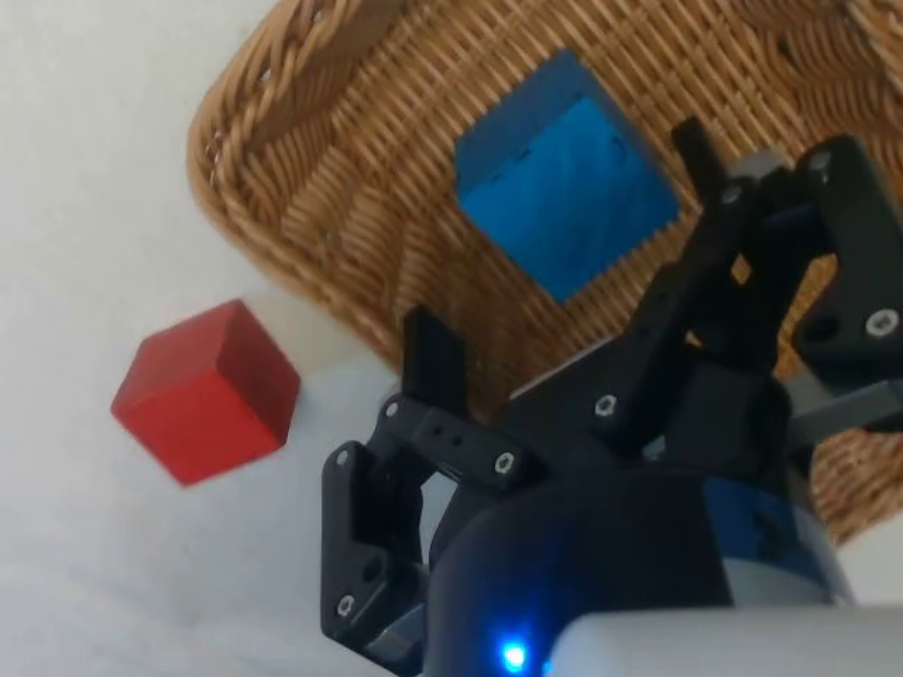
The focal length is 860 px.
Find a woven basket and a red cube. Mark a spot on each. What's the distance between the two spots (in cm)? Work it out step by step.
Woven basket: at (325, 212), depth ≈ 29.3 cm
Red cube: at (206, 391), depth ≈ 32.5 cm
Offset across the image ≈ 8.0 cm
Depth offset = 32.5 - 29.3 = 3.2 cm
Distance = sqrt(offset across the image^2 + depth offset^2) = sqrt(8.0^2 + 3.2^2) = 8.6 cm
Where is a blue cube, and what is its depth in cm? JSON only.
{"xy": [569, 178], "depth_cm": 25.2}
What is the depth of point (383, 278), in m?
0.299
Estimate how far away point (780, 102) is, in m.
0.302
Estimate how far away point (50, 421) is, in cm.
39.7
